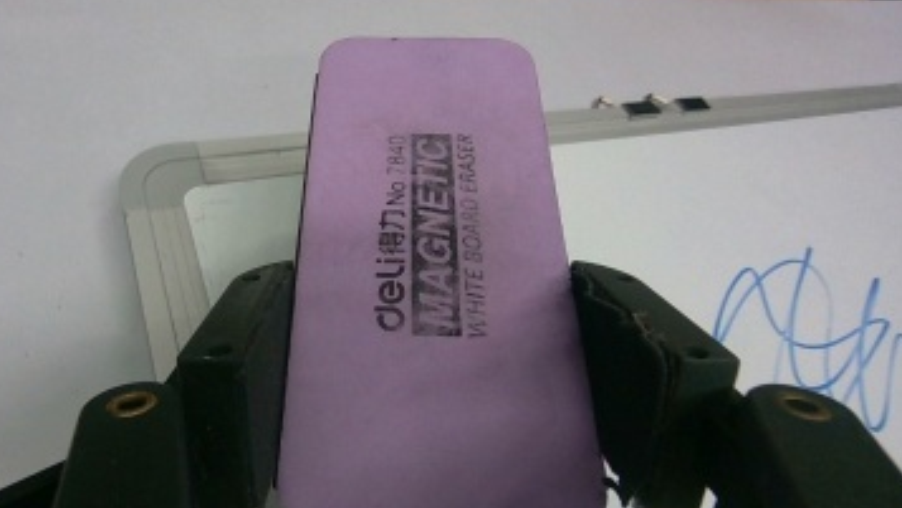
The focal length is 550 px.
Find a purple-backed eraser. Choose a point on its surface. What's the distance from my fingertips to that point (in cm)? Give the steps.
Where the fingertips would meet: pixel (425, 322), depth ≈ 11.4 cm
Purple-backed eraser: pixel (440, 458), depth ≈ 8.3 cm
Ahead = object depth - fingertip depth = 8.3 - 11.4 = -3.1 cm
Right of the fingertips ≈ 0.0 cm
Down from the fingertips ≈ 1.9 cm
Distance = √(ahead² + right² + down²) = √((-3.1)² + 0.0² + 1.9²) = 3.6 cm
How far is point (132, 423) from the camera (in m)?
0.064
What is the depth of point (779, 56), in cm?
33.2
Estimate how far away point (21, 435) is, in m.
0.133
